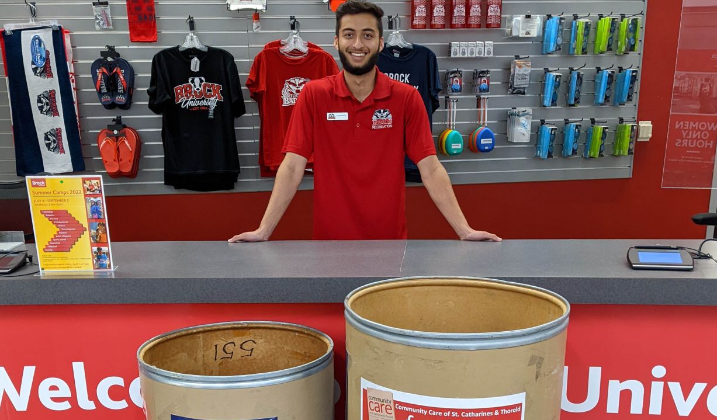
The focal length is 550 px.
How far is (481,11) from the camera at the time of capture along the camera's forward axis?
13.0 feet

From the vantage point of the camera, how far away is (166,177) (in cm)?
386

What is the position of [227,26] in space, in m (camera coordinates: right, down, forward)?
(-0.91, -1.27, 3.84)

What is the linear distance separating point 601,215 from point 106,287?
13.0 feet

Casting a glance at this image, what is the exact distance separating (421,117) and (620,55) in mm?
2548

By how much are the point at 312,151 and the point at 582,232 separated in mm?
2846

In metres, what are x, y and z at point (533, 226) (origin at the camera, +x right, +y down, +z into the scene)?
(1.37, 0.13, 4.36)

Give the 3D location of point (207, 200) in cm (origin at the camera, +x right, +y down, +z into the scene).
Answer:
(-111, -7, 404)

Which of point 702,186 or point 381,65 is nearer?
point 702,186

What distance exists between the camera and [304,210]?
4.12 meters

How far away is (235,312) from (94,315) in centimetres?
37

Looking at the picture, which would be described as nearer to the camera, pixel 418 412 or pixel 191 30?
pixel 418 412

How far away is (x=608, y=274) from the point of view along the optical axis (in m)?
1.35

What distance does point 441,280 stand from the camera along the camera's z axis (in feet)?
3.85

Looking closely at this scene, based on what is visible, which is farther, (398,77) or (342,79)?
(398,77)

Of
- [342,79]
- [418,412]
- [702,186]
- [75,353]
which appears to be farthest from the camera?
[702,186]

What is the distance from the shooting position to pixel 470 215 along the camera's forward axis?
14.0ft

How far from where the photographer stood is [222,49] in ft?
12.6

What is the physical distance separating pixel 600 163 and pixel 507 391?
3854 millimetres

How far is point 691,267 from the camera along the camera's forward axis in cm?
138

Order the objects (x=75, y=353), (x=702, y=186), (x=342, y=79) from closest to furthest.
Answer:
(x=75, y=353) < (x=342, y=79) < (x=702, y=186)

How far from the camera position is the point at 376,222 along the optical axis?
2451 mm

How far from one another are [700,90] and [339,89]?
5.97ft
